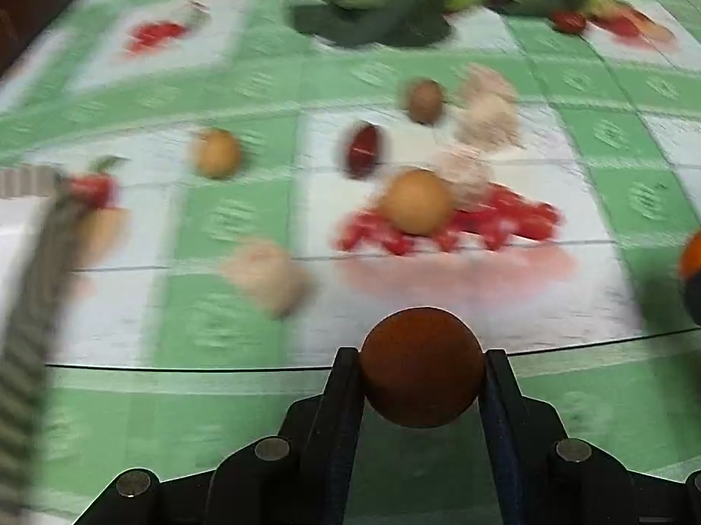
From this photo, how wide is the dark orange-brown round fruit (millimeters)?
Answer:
Something like 31 mm.
